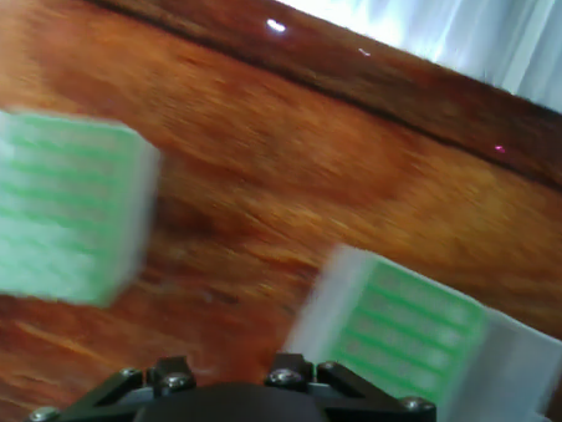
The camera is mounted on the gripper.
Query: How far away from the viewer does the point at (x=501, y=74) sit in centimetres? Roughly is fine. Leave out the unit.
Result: 53
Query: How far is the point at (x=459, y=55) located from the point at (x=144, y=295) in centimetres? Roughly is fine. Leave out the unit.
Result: 36
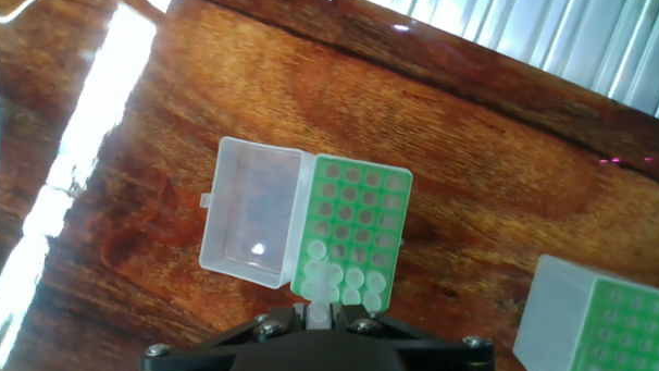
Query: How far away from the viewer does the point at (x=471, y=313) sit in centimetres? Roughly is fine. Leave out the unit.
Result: 57
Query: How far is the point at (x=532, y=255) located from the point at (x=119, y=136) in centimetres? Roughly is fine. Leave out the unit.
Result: 49
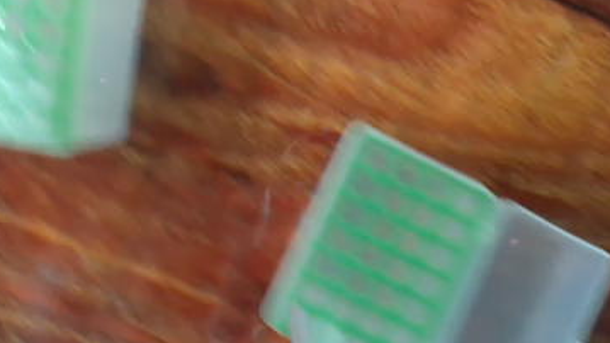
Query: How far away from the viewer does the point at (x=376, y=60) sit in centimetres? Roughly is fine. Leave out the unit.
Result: 56
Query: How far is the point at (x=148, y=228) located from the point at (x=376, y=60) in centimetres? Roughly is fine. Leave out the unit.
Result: 21
